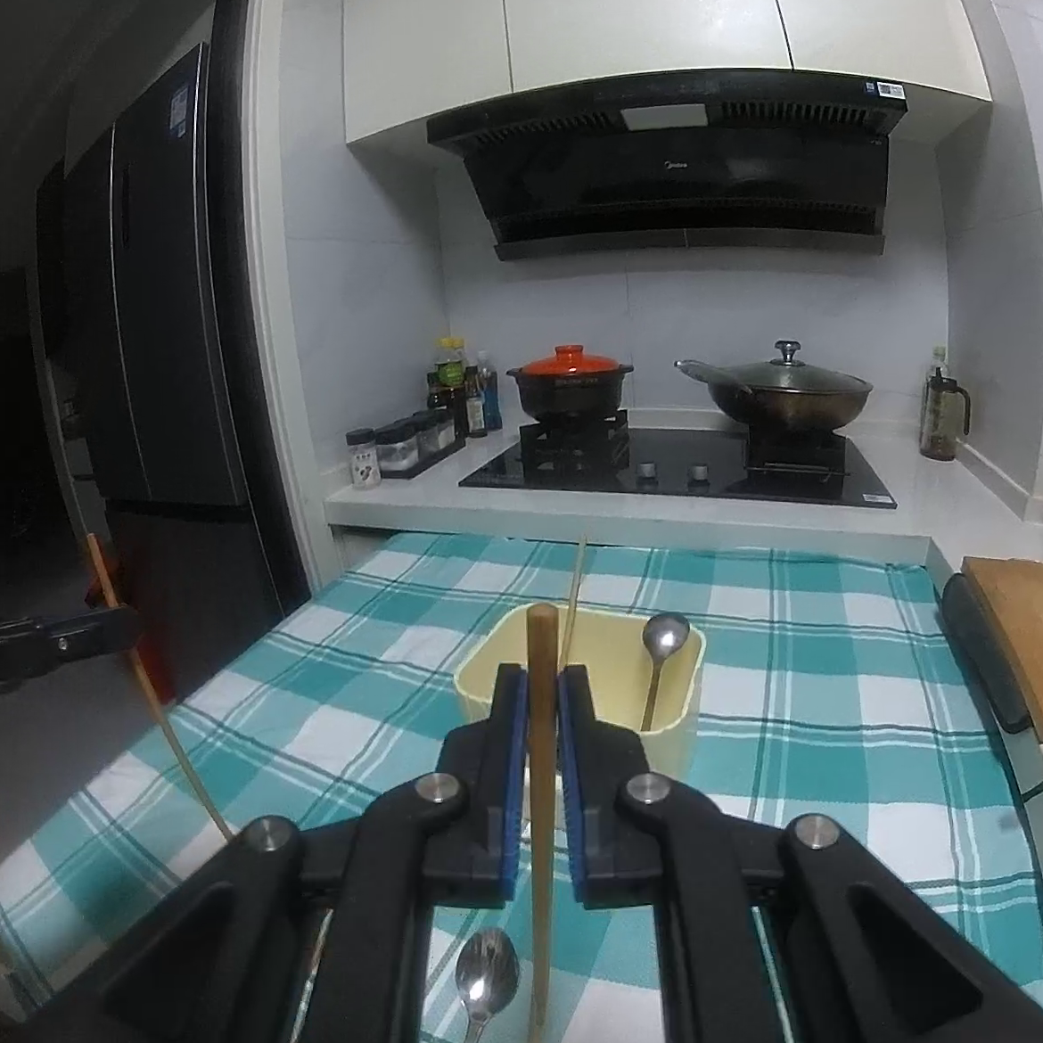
The range from the camera to the hob is 36.9 inches.
The range from the camera to the dark fridge is 37.7 inches.
The range from the camera to the lidded wok is 30.8 inches.
The range from the camera to the cream utensil holder is 12.2 inches.
The range from the camera to the spoon is 15.5 inches.
The range from the camera to the red-lidded pot is 38.4 inches.
